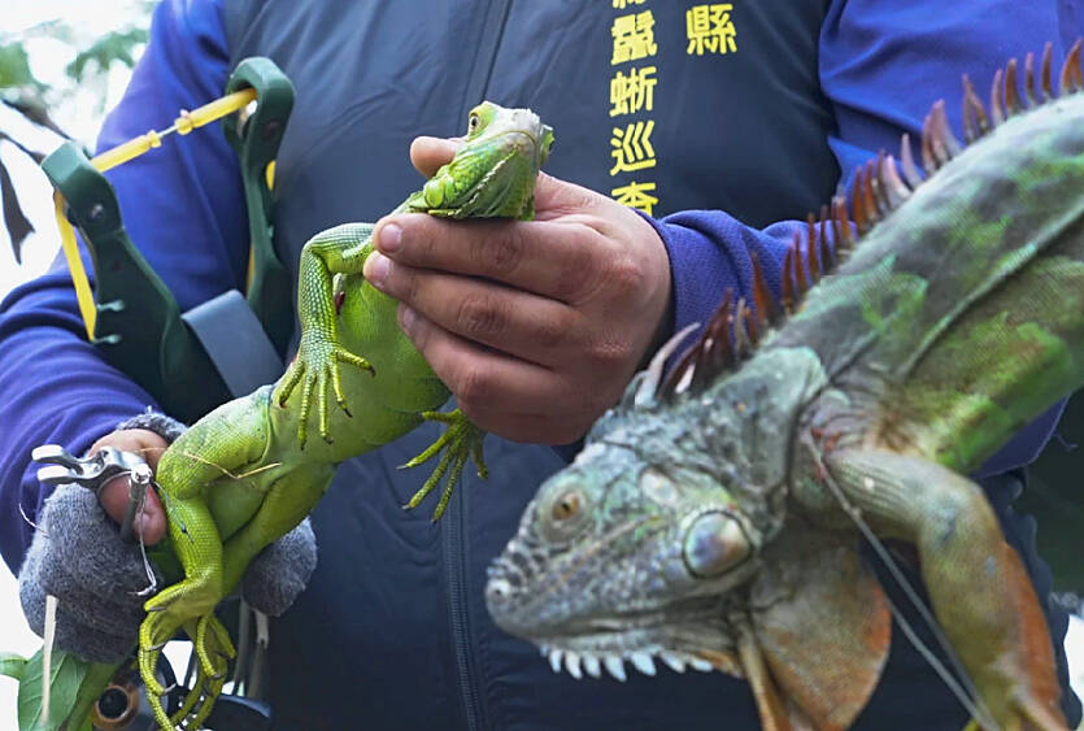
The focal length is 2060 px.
Operator: Is the gray knit glove at (x=121, y=569) more than 25 cm in width? Reply YES or NO.
Robot: NO.
Operator: what is distance of the gray knit glove at (x=121, y=569) to the camera
I need it in centimeters.
Robot: 83.1 cm.
